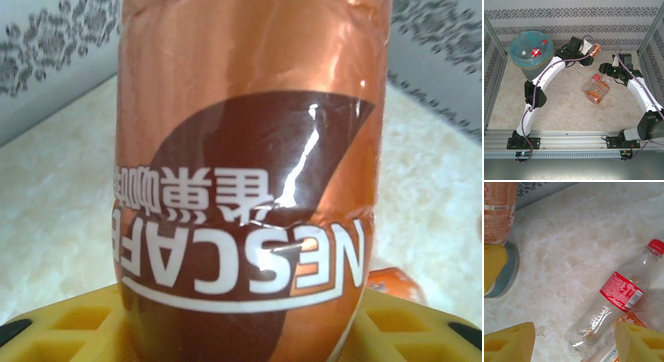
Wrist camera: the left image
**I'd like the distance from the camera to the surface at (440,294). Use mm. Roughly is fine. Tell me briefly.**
The scene depth at the surface at (440,294) is 336 mm.

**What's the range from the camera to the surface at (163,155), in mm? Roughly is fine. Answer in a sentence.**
From where the picture was taken, the surface at (163,155) is about 61 mm away.

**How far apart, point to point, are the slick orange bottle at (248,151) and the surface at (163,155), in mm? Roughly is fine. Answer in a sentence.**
The vector from the slick orange bottle at (248,151) to the surface at (163,155) has a length of 18 mm.

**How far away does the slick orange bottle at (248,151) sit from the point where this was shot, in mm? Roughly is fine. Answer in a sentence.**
The range from the camera to the slick orange bottle at (248,151) is 56 mm.

